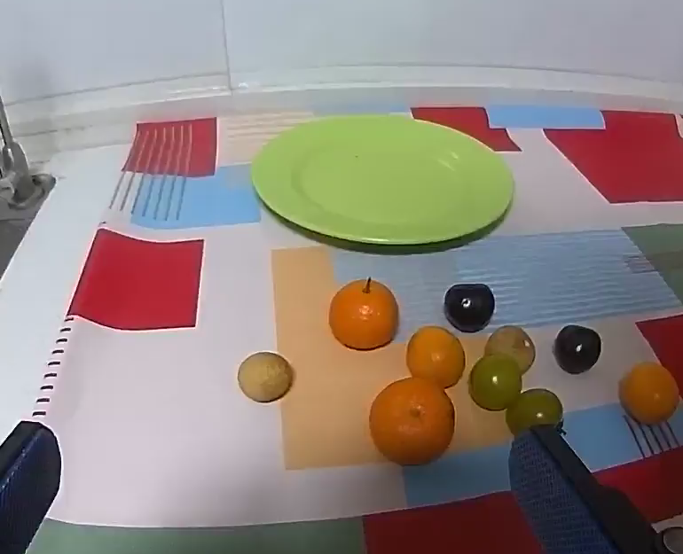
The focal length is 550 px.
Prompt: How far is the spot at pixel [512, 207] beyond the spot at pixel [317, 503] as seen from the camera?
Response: The spot at pixel [512, 207] is 20.4 cm farther back.

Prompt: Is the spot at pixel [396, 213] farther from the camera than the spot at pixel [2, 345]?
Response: Yes

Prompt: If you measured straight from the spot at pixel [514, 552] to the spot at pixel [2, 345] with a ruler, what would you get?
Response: Around 32.3 cm.

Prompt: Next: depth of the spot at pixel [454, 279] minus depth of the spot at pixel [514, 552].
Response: That's about 15.0 cm.

